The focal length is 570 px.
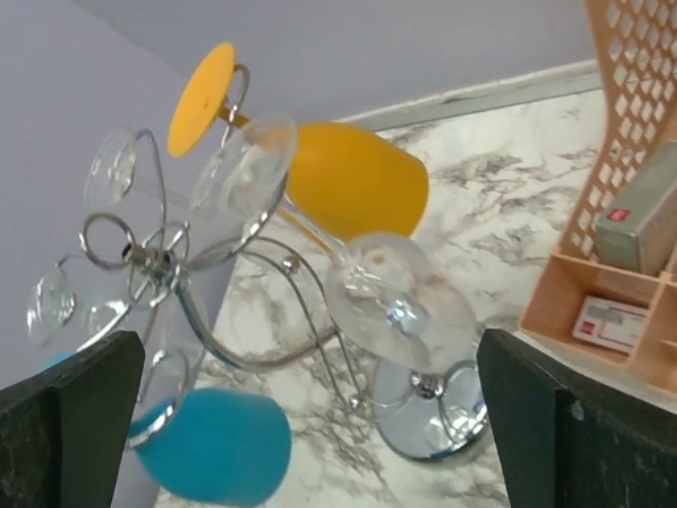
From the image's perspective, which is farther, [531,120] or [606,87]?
[531,120]

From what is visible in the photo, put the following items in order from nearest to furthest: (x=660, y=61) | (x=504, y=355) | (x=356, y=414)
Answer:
(x=504, y=355), (x=660, y=61), (x=356, y=414)

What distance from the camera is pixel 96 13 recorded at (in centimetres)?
76.2

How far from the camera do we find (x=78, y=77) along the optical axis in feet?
2.452

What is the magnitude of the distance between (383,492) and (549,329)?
232 mm

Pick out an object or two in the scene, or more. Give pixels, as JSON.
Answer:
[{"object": "clear glass", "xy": [389, 300]}]

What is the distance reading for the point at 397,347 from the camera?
0.324 metres

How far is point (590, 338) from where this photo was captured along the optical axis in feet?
1.506

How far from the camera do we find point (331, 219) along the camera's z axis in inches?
15.49

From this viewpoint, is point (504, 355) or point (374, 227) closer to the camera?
point (504, 355)

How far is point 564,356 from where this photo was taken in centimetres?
42.9

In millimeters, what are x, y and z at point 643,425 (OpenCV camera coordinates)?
(44, 25, 82)

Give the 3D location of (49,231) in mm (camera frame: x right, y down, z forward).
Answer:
(-366, -28, 719)

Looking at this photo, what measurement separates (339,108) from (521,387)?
0.750 metres

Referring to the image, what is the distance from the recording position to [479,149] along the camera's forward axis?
642 millimetres

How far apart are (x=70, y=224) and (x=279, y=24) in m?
0.367

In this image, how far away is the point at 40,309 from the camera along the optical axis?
1.265 feet

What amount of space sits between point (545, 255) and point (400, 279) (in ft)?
0.905
